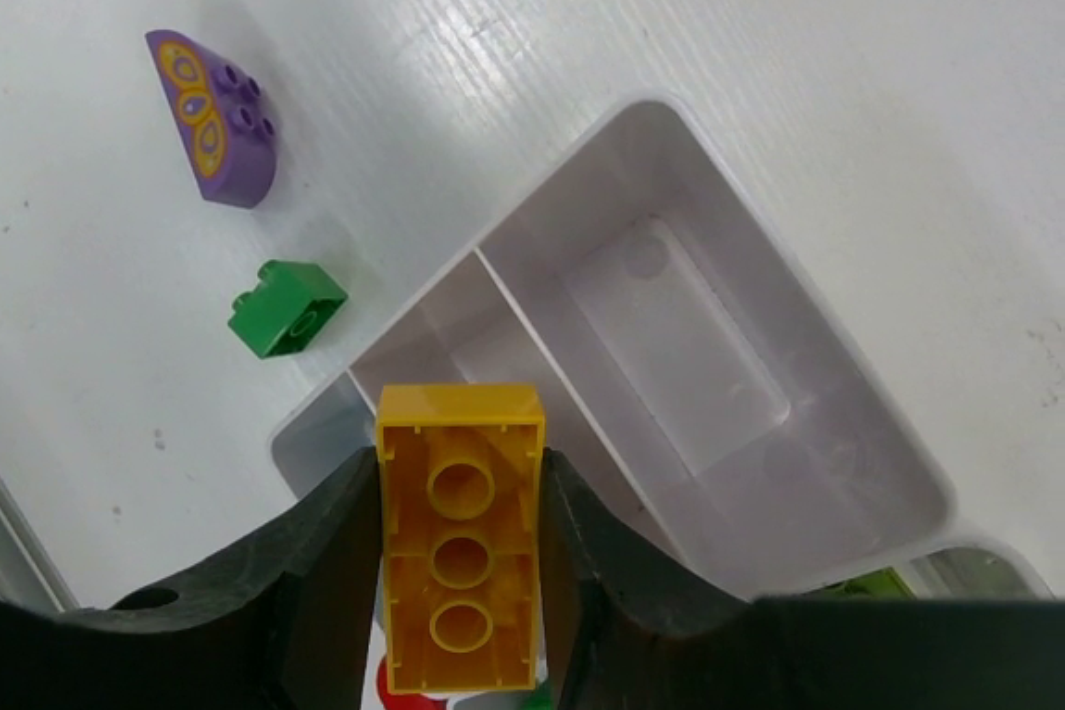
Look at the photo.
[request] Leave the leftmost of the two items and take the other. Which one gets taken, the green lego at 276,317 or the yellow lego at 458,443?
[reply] The yellow lego
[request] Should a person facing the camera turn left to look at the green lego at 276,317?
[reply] No
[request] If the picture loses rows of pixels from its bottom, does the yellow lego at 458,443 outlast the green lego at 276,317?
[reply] No
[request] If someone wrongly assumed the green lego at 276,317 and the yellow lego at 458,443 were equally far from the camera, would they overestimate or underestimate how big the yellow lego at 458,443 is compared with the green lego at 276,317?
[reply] Overestimate
